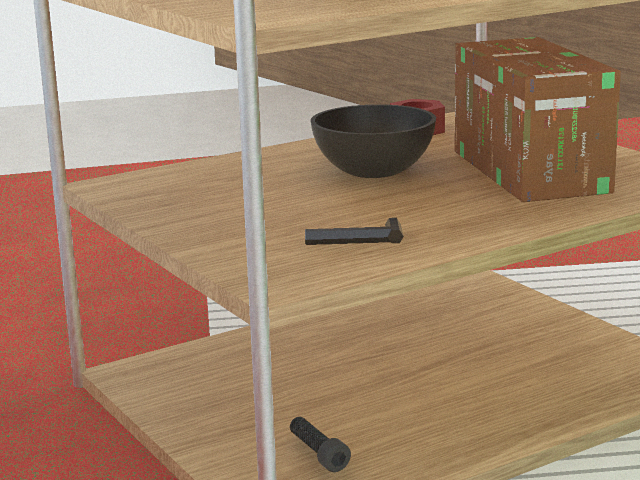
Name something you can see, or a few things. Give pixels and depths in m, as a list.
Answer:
- box (537, 117): 0.753 m
- bowl (373, 147): 0.801 m

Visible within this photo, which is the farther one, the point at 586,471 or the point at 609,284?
the point at 609,284

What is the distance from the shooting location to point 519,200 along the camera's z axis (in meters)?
0.775

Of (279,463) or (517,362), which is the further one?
(517,362)

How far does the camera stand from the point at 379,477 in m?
0.731

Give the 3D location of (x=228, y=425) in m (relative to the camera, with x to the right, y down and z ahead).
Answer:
(-0.059, 0.121, 0.798)

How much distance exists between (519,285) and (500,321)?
79mm

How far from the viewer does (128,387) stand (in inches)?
33.69

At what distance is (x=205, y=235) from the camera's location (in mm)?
728

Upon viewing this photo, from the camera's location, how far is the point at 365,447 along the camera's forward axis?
0.766 metres

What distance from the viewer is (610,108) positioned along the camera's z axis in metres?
0.763

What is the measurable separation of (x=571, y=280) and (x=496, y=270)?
0.067 m

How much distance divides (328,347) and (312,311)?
0.922ft

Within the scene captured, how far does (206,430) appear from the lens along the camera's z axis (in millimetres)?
793

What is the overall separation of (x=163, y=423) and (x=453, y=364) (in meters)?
0.213

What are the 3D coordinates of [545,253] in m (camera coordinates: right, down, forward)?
(0.131, 0.008, 0.711)

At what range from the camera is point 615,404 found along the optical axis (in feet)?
2.659
